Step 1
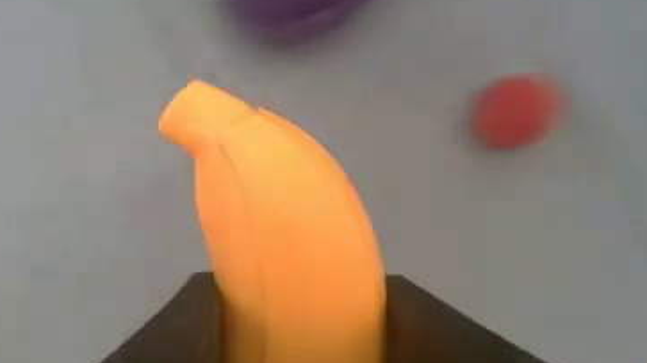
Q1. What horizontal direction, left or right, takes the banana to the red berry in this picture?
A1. right

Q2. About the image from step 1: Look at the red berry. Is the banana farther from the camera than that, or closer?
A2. closer

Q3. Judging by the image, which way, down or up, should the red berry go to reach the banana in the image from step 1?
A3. down

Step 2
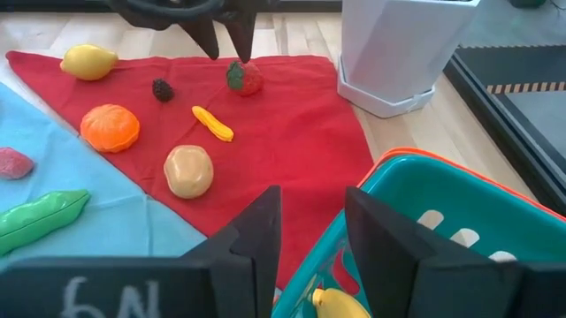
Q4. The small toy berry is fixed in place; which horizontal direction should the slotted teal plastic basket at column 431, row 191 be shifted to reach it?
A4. left

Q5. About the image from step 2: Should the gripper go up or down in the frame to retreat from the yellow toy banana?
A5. up

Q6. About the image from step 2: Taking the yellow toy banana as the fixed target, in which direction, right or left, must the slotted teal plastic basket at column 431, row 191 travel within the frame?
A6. left

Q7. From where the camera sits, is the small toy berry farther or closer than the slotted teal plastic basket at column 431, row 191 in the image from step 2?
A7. farther

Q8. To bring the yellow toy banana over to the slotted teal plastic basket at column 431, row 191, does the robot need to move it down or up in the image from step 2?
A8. up

